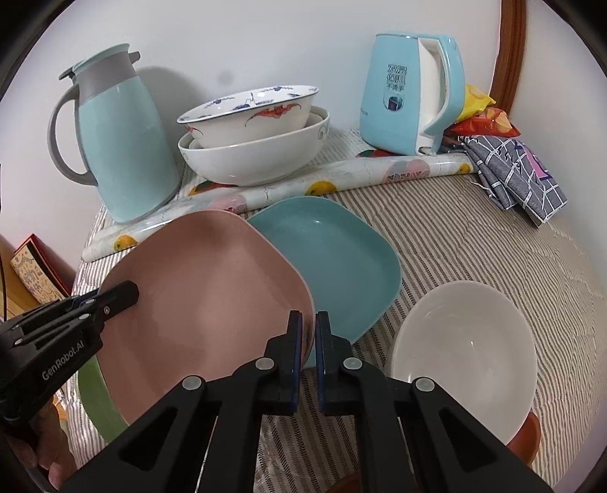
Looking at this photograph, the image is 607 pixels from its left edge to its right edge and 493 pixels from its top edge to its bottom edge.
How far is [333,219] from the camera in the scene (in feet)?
0.729

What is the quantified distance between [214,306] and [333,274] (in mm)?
103

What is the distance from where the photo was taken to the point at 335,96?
343mm

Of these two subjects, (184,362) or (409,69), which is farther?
(409,69)

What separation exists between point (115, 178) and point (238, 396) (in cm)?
29.2

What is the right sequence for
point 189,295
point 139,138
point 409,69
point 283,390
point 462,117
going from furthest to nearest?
1. point 462,117
2. point 409,69
3. point 139,138
4. point 189,295
5. point 283,390

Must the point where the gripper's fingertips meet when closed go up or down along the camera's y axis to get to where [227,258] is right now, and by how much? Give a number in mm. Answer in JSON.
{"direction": "up", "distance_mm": 37}

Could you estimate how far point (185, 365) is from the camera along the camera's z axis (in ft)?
0.432

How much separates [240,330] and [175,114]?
355 mm

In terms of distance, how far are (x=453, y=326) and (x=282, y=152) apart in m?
0.215

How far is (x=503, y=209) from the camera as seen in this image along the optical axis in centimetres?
26.0

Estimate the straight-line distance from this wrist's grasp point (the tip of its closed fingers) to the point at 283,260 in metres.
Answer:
0.039

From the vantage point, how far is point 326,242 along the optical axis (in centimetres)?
21.9

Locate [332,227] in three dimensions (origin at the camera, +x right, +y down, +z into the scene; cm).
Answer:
(2.4, -3.0, 22.3)

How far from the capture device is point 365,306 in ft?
0.590

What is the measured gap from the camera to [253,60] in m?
0.257

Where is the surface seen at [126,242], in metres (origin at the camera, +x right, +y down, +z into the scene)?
(-0.219, -0.020, 0.218)

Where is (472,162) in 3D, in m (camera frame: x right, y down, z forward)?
(0.268, -0.156, 0.286)

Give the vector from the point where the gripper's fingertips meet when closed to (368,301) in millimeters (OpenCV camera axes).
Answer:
(47, -2, 54)

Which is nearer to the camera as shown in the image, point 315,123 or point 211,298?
point 211,298

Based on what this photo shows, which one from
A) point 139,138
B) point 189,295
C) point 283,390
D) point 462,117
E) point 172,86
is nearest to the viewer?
point 283,390

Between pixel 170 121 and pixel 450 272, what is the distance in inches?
17.59

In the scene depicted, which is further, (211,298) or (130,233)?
(130,233)

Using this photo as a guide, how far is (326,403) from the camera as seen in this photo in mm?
65

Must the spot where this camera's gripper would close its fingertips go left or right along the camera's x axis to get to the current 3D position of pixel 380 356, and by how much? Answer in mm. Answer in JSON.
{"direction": "right", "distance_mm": 56}

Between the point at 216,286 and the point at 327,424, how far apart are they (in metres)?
0.129

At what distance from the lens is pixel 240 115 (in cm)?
18.3
